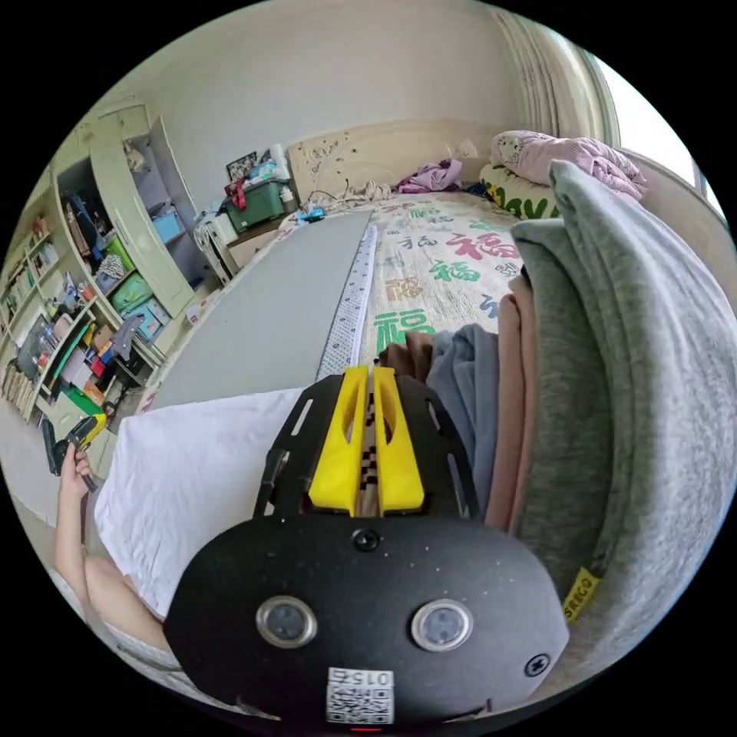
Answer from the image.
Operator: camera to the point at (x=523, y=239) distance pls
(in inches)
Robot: 4.7 in, roughly.
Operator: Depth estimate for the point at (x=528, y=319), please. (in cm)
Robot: It's about 11.5 cm away.
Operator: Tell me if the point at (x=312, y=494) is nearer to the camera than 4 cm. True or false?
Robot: false
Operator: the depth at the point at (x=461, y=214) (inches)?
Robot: 26.8 in from the camera.
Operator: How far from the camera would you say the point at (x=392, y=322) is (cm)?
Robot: It's roughly 33.0 cm from the lens.
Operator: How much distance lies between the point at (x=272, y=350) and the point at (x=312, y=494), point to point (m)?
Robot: Approximately 0.319 m.
